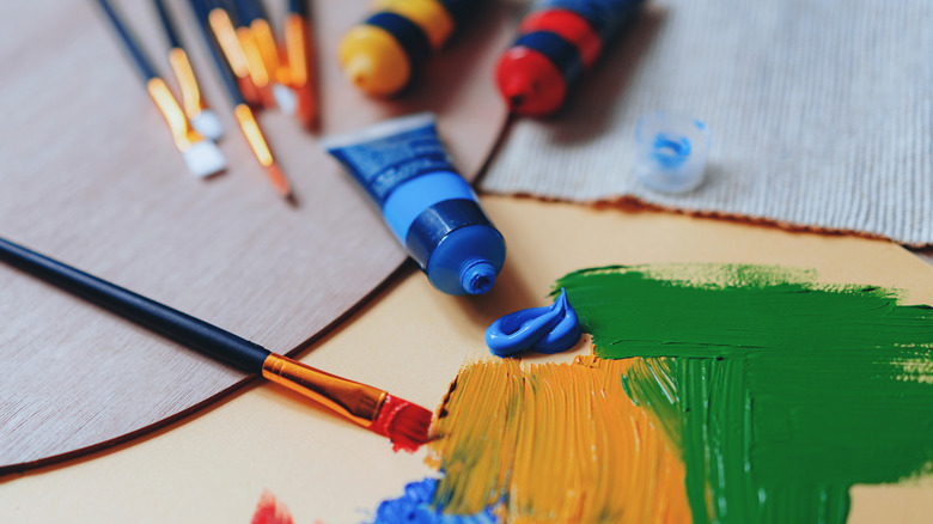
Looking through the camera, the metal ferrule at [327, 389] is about 29 centimeters away.
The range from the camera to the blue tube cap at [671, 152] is 34 centimeters.
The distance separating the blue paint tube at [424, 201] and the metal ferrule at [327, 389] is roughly 7 centimeters.
